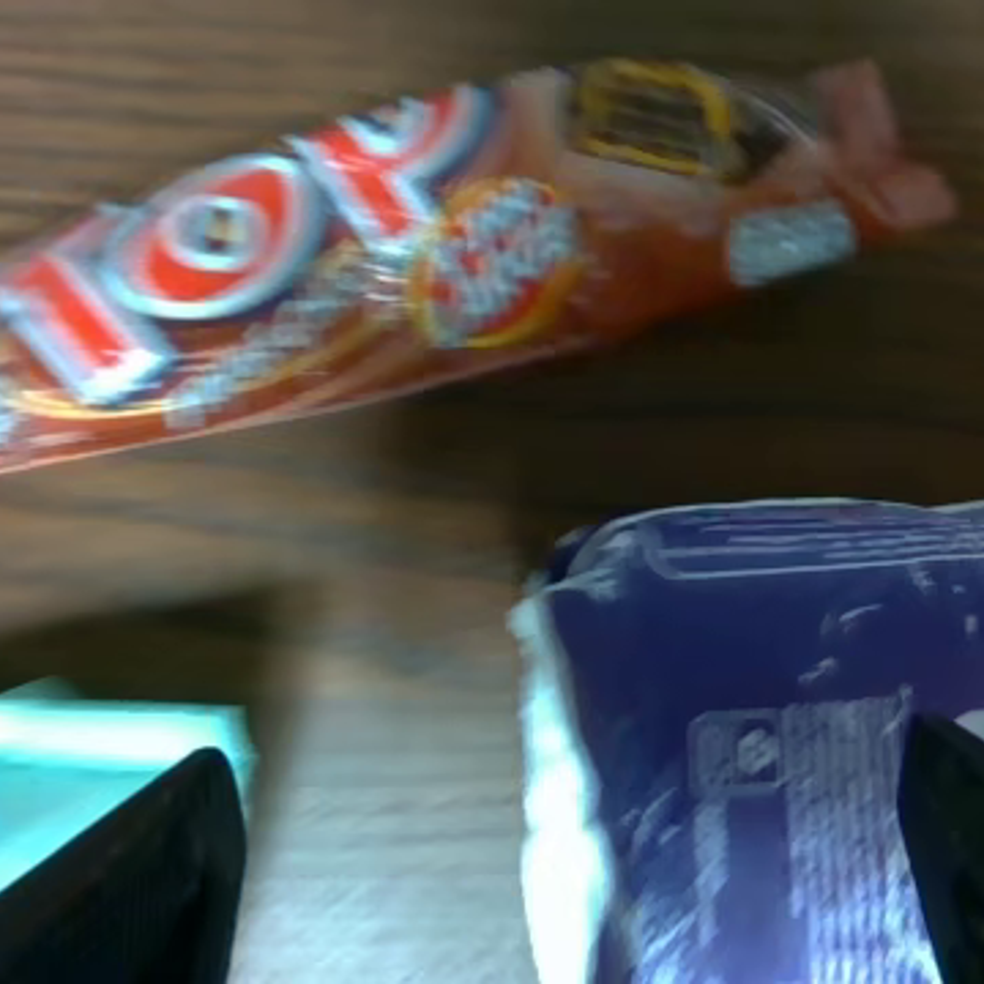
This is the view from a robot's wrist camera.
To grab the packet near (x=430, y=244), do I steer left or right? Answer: Left
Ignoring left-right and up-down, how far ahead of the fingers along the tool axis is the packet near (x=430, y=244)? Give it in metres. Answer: About 0.073 metres
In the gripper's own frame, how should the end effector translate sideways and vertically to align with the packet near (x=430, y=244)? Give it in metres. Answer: Left: 0.019 metres and up: 0.048 metres
